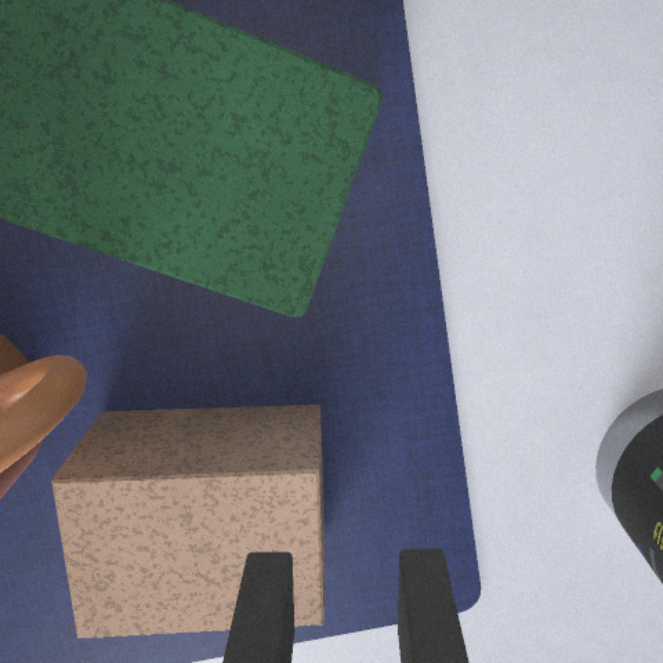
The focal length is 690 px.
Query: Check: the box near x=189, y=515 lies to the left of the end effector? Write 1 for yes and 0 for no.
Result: 1
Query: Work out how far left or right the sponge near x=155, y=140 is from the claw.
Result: left 47 millimeters
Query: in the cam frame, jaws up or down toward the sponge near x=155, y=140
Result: up
